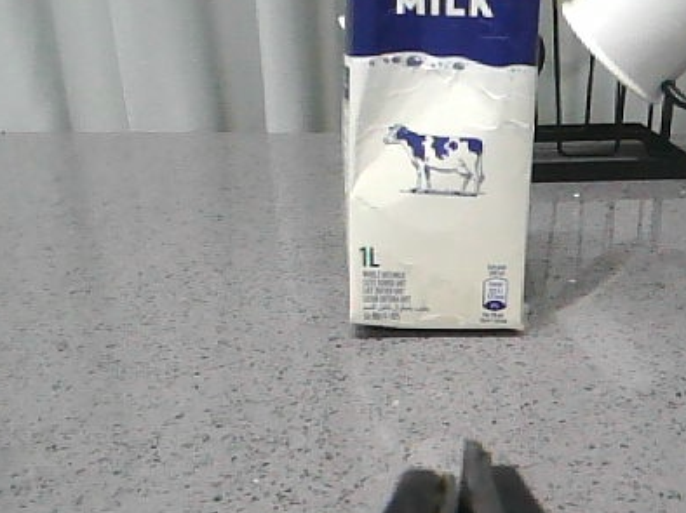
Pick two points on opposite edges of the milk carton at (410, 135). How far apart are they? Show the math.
Actual size ≈ 7.3 cm
Edges: (343, 133), (532, 140)
Size in the image = sqrt((532 - 343)^2 + (140 - 133)^2) = 189 px
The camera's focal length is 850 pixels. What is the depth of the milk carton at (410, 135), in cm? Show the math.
Distance from the camera = focal length * actual size / size in the image = 850 * 7.3 / 189 = 32.8 cm
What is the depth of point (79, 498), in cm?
26.0
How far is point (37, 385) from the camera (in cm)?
32.6
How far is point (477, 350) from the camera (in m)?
0.35
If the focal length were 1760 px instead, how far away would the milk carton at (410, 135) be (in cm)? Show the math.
Distance from the camera = focal length * actual size / size in the image = 1760 * 7.3 / 189 = 68.0 cm
